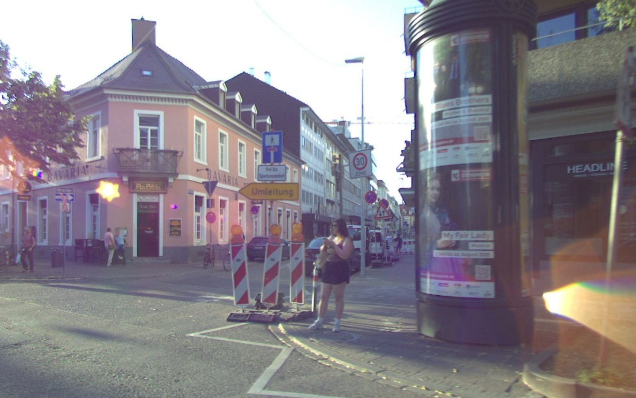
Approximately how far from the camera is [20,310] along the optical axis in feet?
29.1

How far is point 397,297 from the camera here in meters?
10.9

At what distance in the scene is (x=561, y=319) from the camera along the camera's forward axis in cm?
770

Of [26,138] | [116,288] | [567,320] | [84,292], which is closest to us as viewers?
[567,320]

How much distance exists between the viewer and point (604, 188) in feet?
33.5

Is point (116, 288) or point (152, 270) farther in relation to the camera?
point (152, 270)

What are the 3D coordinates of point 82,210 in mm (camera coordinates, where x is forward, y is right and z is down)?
(23286, -12278, 532)

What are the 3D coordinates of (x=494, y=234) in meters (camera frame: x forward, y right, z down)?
(6.14, 2.20, 0.45)

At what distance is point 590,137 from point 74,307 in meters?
11.4

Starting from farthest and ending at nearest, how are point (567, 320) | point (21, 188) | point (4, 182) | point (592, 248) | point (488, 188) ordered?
1. point (4, 182)
2. point (21, 188)
3. point (592, 248)
4. point (567, 320)
5. point (488, 188)

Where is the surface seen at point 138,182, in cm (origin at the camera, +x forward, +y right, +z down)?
(2245, -886, -81)

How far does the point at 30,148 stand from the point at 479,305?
21.0 meters

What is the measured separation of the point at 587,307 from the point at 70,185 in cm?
2380

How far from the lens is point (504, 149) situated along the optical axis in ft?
20.2

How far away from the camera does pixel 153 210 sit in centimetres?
2282

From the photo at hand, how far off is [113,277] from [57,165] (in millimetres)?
7423

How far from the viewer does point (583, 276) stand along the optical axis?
10.2 metres

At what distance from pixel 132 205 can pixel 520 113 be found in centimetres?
1979

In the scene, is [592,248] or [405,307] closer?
[405,307]

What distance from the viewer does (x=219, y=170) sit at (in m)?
27.1

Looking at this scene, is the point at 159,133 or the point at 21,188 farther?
the point at 21,188

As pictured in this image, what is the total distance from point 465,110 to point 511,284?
2.24 meters

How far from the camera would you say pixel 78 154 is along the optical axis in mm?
23767
